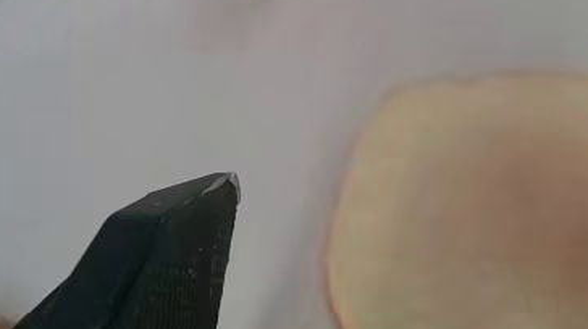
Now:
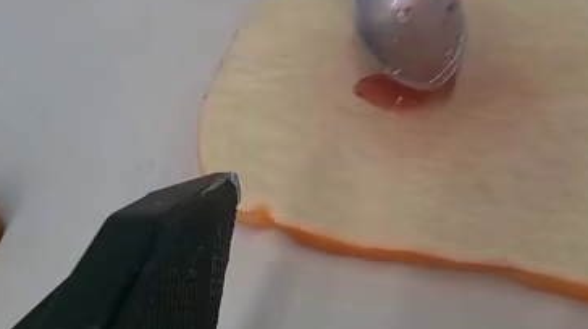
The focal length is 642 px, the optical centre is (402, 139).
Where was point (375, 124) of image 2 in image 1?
[510, 265]
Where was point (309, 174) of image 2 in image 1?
[448, 323]
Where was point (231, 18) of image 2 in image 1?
[329, 130]
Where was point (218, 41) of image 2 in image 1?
[320, 158]
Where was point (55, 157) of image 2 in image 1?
hidden
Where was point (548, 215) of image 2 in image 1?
out of view
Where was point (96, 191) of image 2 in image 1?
out of view
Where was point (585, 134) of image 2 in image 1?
out of view
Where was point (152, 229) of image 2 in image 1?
on the gripper
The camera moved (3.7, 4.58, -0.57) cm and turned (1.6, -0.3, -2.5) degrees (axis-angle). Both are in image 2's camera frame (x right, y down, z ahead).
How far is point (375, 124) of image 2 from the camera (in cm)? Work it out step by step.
In image 1: (510, 265)
Lens distortion: small
With the camera's turn undone = (510, 265) rotated by (-1.6, 0.3, 2.5) degrees = (508, 289)
Shift in y = 289 - 124 = 165 px
Pixels from centre = 289 - 139 = 150 px
Depth = (focal length × move down - pixels from centre × move ahead) / shift = (642 × 4.58 - 150 × (-0.57)) / 165 = (2940.36 - (-85.5)) / 165 = 3025.86 / 165 = 18.3 cm
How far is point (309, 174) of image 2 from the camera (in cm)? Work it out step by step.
In image 1: (448, 323)
Lens distortion: small
With the camera's turn undone = (448, 323) rotated by (-1.6, 0.3, 2.5) degrees = (443, 345)
Shift in y = 345 - 174 = 171 px
Pixels from centre = 345 - 139 = 206 px
Depth = (focal length × move down - pixels from centre × move ahead) / shift = (642 × 4.58 - 206 × (-0.57)) / 171 = (2940.36 - (-117.42)) / 171 = 3057.78 / 171 = 17.9 cm
